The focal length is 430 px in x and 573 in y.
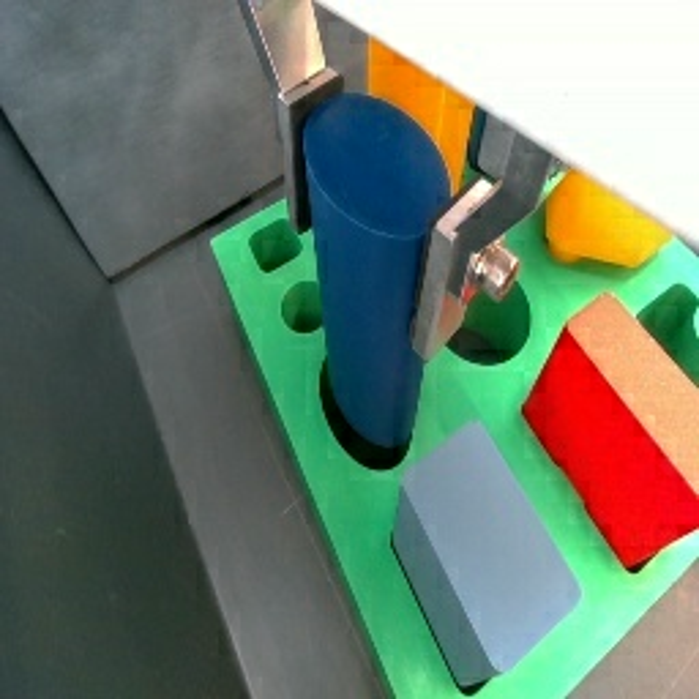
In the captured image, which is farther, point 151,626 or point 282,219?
point 282,219

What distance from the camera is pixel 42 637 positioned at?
12.7 centimetres

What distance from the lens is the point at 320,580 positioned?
0.22 metres

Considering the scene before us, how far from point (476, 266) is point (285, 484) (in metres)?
0.16

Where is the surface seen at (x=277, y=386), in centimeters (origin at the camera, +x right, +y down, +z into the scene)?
(-3.1, 1.2, 20.9)

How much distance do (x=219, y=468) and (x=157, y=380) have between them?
65 millimetres

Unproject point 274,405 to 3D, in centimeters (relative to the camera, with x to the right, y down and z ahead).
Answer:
(-3.3, 2.0, 21.0)

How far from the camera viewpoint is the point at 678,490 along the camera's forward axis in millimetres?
135

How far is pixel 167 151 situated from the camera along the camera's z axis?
30.6 centimetres

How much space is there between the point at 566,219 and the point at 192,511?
0.23 metres

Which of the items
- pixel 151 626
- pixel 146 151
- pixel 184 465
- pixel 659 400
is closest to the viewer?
pixel 659 400

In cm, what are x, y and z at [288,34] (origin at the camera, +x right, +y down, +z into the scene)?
(-1.7, -7.6, 13.6)

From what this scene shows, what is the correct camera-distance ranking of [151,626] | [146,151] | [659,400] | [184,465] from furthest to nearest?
[146,151], [184,465], [151,626], [659,400]

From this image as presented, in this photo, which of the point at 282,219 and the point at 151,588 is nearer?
the point at 151,588

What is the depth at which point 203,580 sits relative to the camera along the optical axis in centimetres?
21.8

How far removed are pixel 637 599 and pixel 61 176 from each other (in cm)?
36.2

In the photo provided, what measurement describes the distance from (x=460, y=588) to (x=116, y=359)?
0.22 m

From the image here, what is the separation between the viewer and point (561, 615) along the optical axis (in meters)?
0.12

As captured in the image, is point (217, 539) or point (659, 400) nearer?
point (659, 400)

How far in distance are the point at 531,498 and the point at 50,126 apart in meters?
0.33

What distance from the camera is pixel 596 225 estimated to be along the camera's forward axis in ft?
0.68

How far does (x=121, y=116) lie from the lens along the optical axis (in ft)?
0.95

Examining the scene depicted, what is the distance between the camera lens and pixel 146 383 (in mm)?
272
